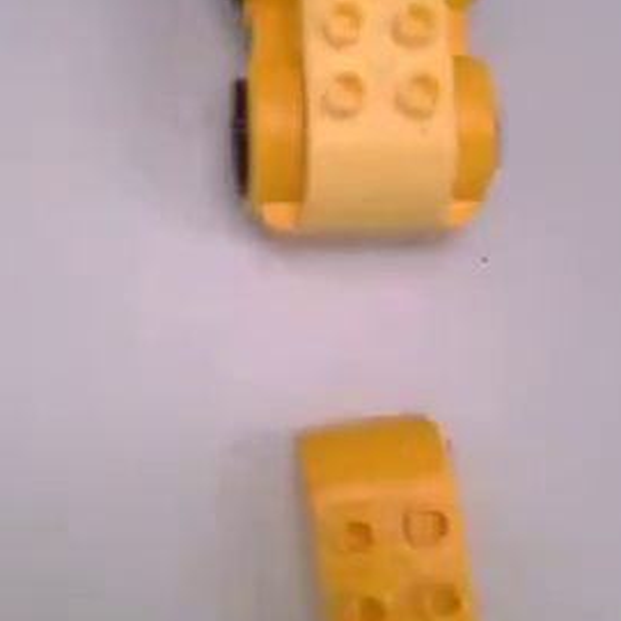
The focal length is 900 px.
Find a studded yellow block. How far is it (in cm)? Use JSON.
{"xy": [376, 475], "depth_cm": 19.4}
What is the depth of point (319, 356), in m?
0.217
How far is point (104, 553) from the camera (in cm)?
20.4
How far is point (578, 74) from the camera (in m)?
0.237
